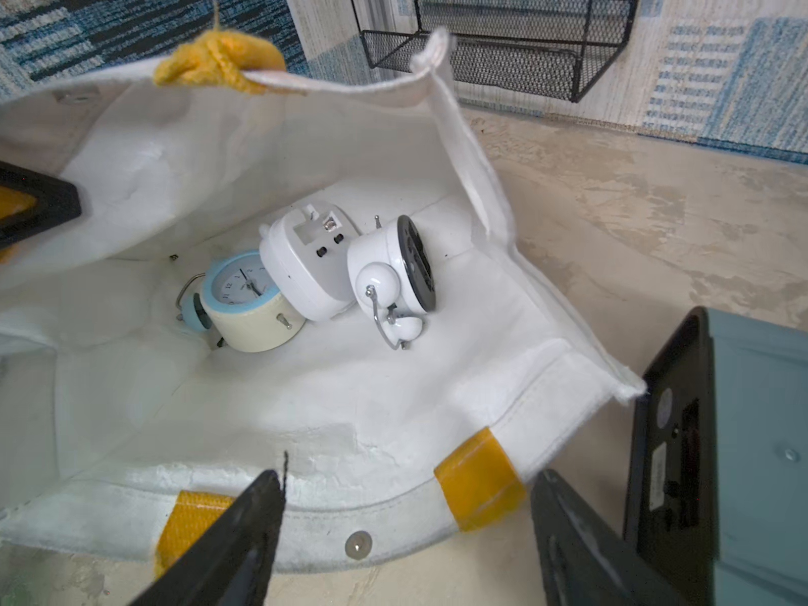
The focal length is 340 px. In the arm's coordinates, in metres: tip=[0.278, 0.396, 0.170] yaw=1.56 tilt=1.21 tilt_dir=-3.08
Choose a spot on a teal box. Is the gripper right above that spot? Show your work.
Teal box: at (779, 445)
Where the gripper would land: (456, 569)
Offset right in the image ≈ 0.133 m
Offset up in the image ≈ 0.023 m
Image right, in the arm's axes = (cos(yaw), sin(yaw)) = (cos(1.56), sin(1.56)) = (0.011, 1.000)
Image up, in the arm's axes = (-sin(yaw), cos(yaw)) = (-1.000, 0.011)
Move = offset right × image right + offset up × image up = 0.133 × (0.011, 1.000) + 0.023 × (-1.000, 0.011) = (-0.022, 0.133) m
Goal = tip + move = (0.278, 0.396) + (-0.022, 0.133) = (0.256, 0.529) m
Distance to move = √((-0.022)² + 0.133²) = 0.135 m
Lined up (within 0.02 m)? 0.135 ≥ 0.02, so no
